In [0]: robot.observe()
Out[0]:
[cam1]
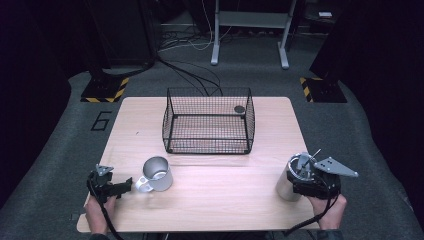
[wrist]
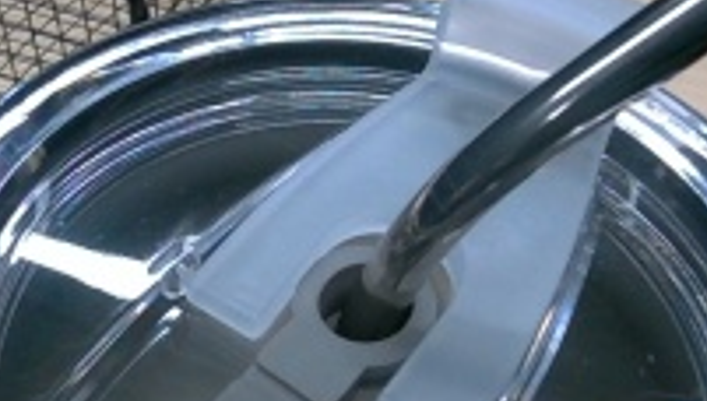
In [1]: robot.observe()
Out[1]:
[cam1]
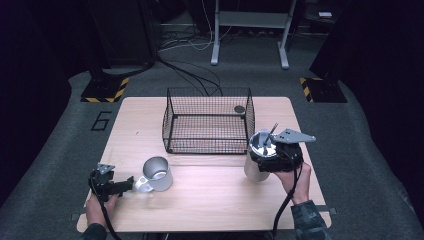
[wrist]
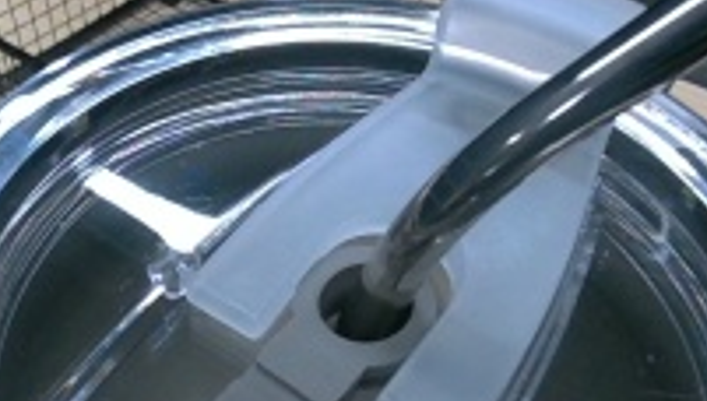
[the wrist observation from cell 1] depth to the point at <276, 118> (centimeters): 10
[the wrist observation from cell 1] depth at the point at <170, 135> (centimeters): 10
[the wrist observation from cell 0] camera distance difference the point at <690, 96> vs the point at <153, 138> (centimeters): 32
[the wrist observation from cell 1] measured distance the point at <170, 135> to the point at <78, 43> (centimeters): 41
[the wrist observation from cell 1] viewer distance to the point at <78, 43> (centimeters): 47
